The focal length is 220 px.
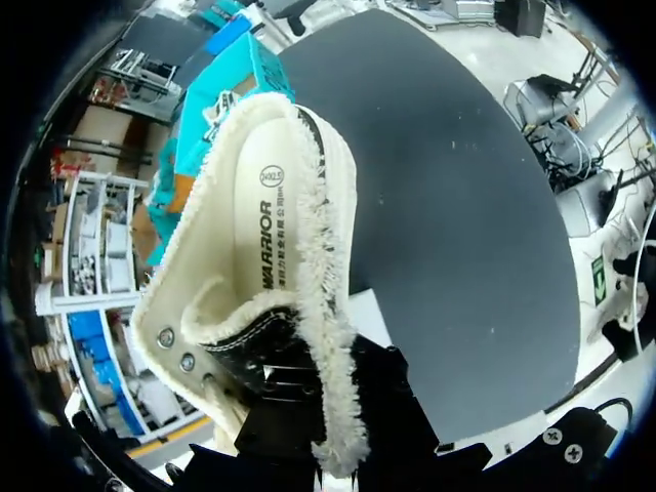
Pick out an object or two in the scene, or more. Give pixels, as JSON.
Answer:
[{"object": "shoe", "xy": [270, 256]}]

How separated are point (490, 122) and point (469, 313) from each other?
34.2 centimetres

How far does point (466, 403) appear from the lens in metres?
0.273

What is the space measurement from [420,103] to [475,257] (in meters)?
0.300

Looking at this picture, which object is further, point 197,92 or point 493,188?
point 197,92

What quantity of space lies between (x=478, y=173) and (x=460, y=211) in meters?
0.076

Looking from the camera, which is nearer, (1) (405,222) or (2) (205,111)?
(1) (405,222)

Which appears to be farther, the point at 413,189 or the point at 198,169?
the point at 198,169

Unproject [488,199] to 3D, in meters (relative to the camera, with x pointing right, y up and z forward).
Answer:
(0.250, 0.085, 0.278)

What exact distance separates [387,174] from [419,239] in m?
0.123

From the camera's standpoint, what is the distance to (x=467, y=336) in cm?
28.8

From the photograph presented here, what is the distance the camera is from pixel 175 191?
3.810ft

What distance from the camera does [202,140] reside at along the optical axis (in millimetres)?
340

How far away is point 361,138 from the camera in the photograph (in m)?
0.368

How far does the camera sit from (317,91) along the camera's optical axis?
41.0cm

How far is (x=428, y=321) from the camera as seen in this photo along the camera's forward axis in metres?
0.317

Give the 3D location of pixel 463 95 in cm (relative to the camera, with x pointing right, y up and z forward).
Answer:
(25.1, 30.2, 27.9)

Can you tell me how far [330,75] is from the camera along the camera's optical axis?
0.397m
